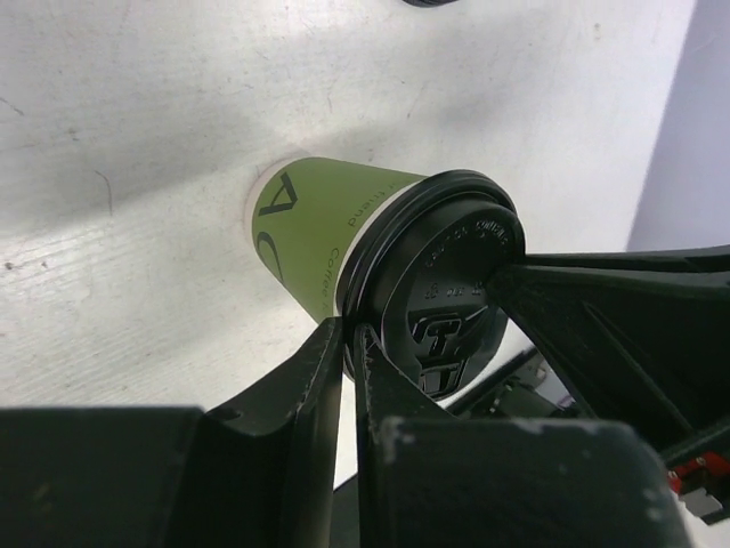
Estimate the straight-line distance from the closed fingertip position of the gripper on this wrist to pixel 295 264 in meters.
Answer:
0.04

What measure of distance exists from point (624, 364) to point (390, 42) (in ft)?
0.62

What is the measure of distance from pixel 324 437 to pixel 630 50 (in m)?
0.45

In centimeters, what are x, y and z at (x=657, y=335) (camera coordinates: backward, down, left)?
(-13.9, 1.7, -9.2)

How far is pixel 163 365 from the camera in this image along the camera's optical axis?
229 millimetres

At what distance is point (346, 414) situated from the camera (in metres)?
0.35

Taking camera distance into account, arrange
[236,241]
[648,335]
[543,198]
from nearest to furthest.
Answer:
[648,335] < [236,241] < [543,198]

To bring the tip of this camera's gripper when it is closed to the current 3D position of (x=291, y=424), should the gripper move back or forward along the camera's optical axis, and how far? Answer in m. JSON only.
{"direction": "back", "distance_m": 0.083}

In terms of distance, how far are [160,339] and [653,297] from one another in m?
0.21

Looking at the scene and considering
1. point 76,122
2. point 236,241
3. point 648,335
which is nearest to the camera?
point 648,335

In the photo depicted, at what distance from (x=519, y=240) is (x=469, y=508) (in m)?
0.16

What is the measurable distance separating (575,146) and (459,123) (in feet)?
0.56

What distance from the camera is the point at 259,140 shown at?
0.21 meters

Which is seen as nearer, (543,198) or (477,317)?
(477,317)

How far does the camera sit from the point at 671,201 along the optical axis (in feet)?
1.86

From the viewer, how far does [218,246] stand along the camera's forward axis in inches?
8.69

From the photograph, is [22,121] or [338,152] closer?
[22,121]

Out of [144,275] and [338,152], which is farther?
[338,152]

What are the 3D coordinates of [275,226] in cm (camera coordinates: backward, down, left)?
(-19.6, -2.3, 3.8)

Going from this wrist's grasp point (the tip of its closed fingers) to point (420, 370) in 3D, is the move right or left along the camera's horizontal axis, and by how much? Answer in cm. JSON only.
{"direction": "right", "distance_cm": 2.6}

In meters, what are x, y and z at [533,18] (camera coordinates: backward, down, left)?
(-0.297, -0.174, -0.114)

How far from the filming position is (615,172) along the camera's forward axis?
480mm

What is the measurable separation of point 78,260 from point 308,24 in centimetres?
14.4

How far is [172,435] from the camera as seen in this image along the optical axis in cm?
3.3

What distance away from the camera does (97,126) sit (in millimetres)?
168

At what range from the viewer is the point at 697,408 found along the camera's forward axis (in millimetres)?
136

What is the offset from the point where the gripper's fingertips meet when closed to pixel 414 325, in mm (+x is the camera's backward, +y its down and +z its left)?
(-6, -1, -23)
